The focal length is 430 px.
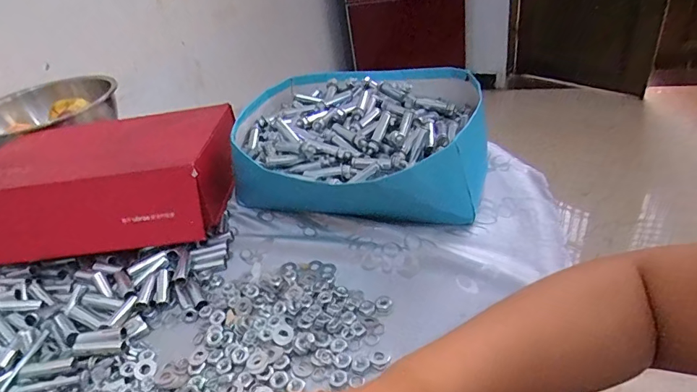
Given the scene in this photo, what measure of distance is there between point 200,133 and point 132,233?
137mm

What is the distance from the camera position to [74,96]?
746mm

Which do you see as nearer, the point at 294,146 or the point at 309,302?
the point at 309,302

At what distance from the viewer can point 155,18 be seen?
1.09 m

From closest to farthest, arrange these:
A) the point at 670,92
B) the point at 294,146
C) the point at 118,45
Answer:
the point at 294,146 → the point at 118,45 → the point at 670,92

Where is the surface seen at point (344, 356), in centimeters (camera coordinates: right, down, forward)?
(-0.3, 12.5, 33.3)

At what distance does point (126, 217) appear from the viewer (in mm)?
446

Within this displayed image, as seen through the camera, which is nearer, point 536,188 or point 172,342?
point 172,342

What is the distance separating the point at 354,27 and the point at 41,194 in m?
1.87

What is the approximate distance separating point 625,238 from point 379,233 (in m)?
1.38

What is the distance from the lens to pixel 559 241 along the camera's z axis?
41.3cm

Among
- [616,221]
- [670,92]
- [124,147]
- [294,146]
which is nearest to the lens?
[294,146]

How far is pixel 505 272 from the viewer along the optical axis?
38.1cm

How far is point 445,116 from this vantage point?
530mm

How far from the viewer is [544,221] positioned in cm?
43.3

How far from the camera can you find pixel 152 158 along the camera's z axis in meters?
0.47

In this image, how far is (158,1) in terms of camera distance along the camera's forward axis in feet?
3.54

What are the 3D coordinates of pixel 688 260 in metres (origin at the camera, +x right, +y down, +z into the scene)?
(0.225, 0.043, 0.283)

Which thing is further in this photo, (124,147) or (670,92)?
(670,92)

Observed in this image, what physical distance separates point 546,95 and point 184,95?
2123 millimetres

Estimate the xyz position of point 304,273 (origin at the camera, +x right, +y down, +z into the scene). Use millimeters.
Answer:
(-42, 75, 416)

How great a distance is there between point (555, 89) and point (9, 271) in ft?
8.99

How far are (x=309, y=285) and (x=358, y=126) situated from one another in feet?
0.62
